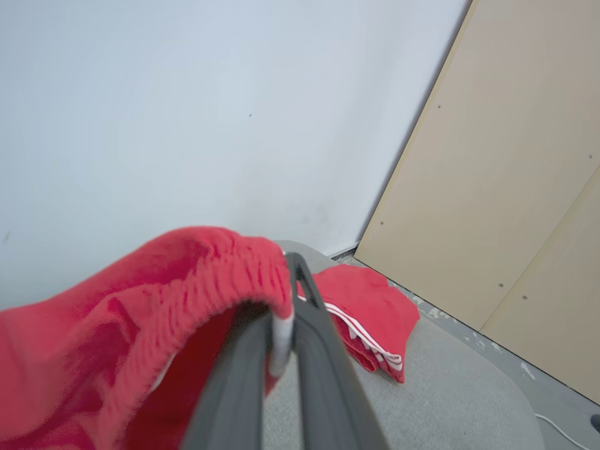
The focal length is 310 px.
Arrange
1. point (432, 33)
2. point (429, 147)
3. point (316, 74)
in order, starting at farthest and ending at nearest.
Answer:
1. point (429, 147)
2. point (432, 33)
3. point (316, 74)

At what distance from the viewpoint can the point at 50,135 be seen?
0.338m

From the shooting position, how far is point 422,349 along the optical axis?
18.11 inches

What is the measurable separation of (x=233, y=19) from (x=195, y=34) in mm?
77

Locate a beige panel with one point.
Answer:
(547, 187)

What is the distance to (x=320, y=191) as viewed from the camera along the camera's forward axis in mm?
939

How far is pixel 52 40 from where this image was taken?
0.983 ft

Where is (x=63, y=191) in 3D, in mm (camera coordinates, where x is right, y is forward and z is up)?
(-309, 376, 44)

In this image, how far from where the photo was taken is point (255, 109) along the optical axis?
0.580m

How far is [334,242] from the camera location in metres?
1.227

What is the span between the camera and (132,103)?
397 millimetres

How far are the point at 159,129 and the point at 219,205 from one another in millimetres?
211

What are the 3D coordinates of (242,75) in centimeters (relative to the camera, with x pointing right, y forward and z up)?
(-9.8, 52.3, 25.9)

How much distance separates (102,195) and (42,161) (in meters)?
0.090

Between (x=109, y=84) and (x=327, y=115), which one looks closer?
(x=109, y=84)

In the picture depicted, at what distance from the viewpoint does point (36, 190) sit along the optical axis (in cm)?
35.0

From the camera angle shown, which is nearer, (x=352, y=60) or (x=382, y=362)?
(x=382, y=362)

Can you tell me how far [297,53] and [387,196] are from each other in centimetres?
92.8
